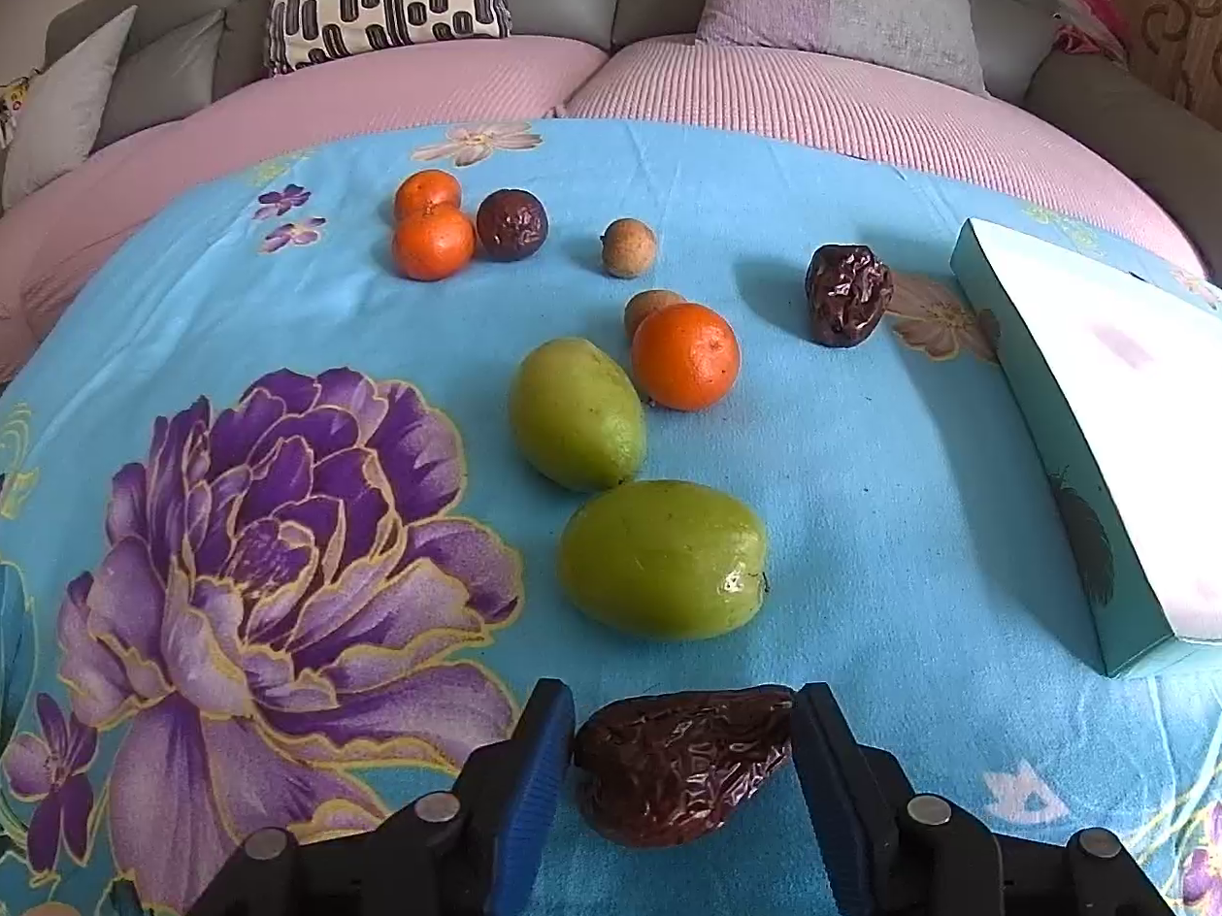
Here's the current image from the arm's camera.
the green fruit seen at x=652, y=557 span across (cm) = 5
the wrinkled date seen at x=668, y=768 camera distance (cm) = 11
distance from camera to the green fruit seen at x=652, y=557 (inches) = 5
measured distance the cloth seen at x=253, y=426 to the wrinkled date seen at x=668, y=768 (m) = 0.18
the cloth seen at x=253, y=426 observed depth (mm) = 172
